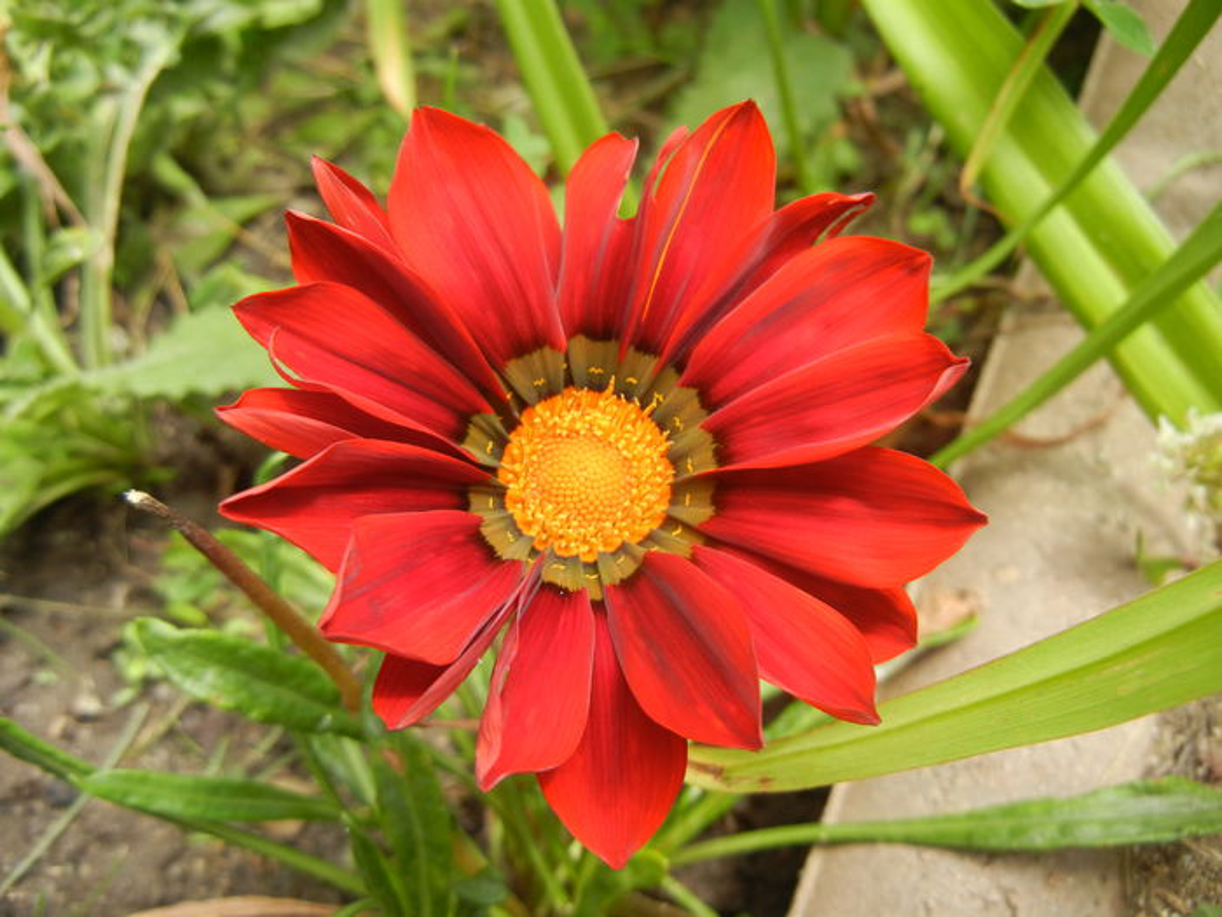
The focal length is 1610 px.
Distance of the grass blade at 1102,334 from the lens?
19.9cm
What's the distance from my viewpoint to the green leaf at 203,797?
18.4cm
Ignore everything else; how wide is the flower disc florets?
1.9cm
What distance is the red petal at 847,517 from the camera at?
16.6cm
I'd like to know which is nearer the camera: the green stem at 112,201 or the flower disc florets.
the flower disc florets
